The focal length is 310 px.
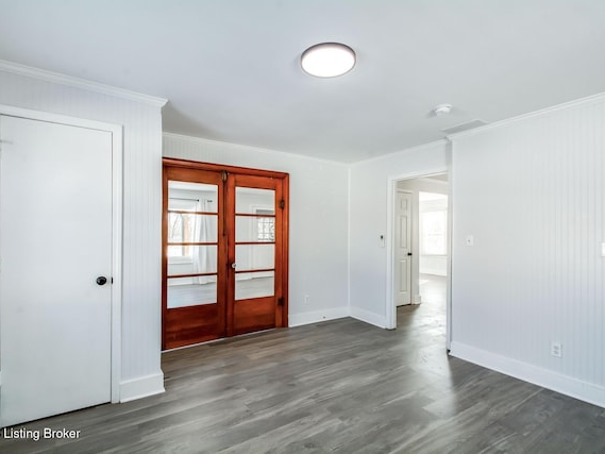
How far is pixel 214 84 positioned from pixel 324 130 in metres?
1.45

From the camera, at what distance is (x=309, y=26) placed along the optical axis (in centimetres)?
171

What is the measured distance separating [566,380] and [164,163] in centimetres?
453

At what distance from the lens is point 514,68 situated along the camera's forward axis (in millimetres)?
2162

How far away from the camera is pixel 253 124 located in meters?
3.38

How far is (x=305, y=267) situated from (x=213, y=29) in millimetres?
3549

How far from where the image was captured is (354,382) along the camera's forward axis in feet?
9.64

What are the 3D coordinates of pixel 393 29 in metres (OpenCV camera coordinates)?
(0.51, -1.11, 1.74)

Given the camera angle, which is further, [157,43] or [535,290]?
[535,290]

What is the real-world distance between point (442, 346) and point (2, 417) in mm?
4241

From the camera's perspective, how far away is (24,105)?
225cm

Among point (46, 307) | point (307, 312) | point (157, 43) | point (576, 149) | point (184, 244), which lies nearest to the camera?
point (157, 43)

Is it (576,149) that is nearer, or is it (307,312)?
(576,149)

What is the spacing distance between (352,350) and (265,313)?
1365 mm

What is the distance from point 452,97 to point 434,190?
458 centimetres

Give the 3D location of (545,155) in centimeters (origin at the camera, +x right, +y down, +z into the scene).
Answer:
(228, -67, 291)

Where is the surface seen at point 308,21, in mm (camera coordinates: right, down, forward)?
(34, -1112, 1672)

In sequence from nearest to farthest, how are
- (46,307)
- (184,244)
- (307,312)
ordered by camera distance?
(46,307), (184,244), (307,312)

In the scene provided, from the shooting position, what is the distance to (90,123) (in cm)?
247

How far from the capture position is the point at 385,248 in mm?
4624

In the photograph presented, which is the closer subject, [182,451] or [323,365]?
[182,451]

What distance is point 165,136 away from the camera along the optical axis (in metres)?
3.70

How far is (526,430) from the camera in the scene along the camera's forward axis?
2242mm
